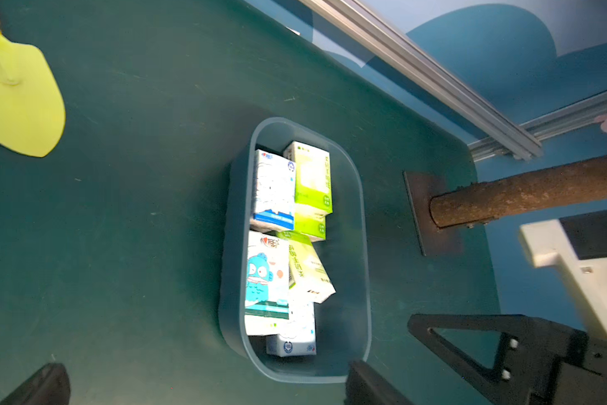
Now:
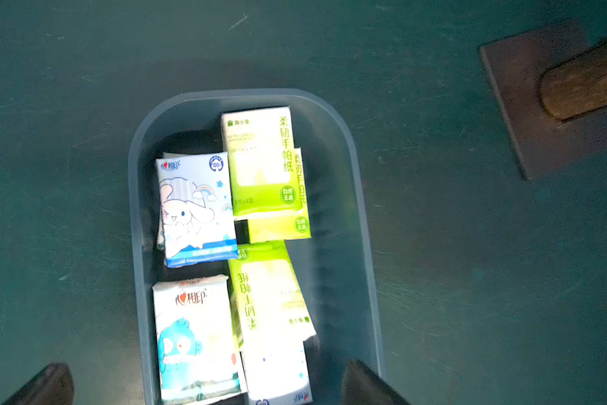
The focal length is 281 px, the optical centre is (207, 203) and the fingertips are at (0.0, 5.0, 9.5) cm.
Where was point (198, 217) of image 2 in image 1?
[277, 193]
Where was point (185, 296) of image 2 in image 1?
[266, 239]
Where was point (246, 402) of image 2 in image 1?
[277, 341]
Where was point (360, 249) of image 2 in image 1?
[360, 254]
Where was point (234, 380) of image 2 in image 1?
[286, 308]
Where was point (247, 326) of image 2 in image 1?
[297, 274]
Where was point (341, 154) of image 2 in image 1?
[352, 193]
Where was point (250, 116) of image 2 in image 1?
[309, 148]
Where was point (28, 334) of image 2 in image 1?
[116, 247]
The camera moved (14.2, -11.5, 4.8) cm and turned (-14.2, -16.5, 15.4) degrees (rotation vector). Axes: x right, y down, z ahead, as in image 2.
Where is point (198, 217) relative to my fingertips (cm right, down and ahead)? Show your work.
Same point in image 1: (277, 193)
Lens distortion: small
With the camera's turn undone = (277, 193) rotated by (14.2, 16.5, -15.4) degrees = (362, 81)
Shift in x = 362 - 198 = 164 px
Pixels from centre = 362 - 207 = 155 px
Depth = (focal length × move right - pixels from centre × move ahead) / shift = (281 × 14.2 - 155 × 4.8) / 164 = (3990.2 - 744) / 164 = 3246.2 / 164 = 19.8 cm
Right of the camera = (x - centre x) × depth / focal length = (198 - 207) × 19.8 / 281 = -0.6 cm
Down from the camera = (y - centre y) × depth / focal length = (217 - 203) × 19.8 / 281 = 1.0 cm
From the fingertips = (right, down, depth) - fingertips = (-0.6, 1.0, 19.8) - (0.0, 5.0, 9.5) = (-0.6, -4.0, 10.3) cm
Would closing now pinch that exact spot? no
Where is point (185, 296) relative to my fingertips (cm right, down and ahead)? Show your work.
Same point in image 1: (266, 239)
Lens distortion: small
With the camera's turn undone = (266, 239) rotated by (14.2, 16.5, -15.4) degrees = (358, 138)
Shift in x = 358 - 185 = 173 px
Pixels from centre = 358 - 207 = 151 px
Depth = (focal length × move right - pixels from centre × move ahead) / shift = (281 × 14.2 - 151 × 4.8) / 173 = (3990.2 - 724.8) / 173 = 3265.4 / 173 = 18.9 cm
Right of the camera ≈ -1.5 cm
Down from the camera ≈ 5.8 cm
From the fingertips = (right, down, depth) - fingertips = (-1.5, 5.8, 18.9) - (0.0, 5.0, 9.5) = (-1.5, 0.8, 9.4) cm
Would closing now pinch that exact spot? no
